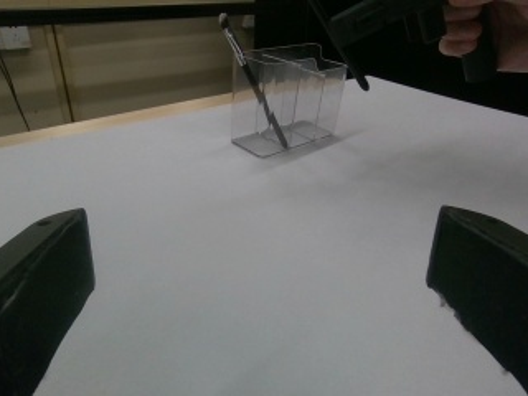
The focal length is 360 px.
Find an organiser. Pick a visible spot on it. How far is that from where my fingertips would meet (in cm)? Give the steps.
Where the fingertips would meet: pixel (255, 222), depth ≈ 11.4 cm
Organiser: pixel (301, 78), depth ≈ 36.8 cm
Forward = object depth − fingertip depth = 36.8 − 11.4 = 25.4 cm
Right of the fingertips ≈ 6.9 cm
Down from the fingertips ≈ -13.1 cm
Total distance = √(forward² + right² + down²) = √(25.4² + 6.9² + (-13.1)²) = 29.4 cm
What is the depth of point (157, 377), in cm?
18.0
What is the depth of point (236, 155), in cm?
39.5
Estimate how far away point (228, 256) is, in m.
0.257
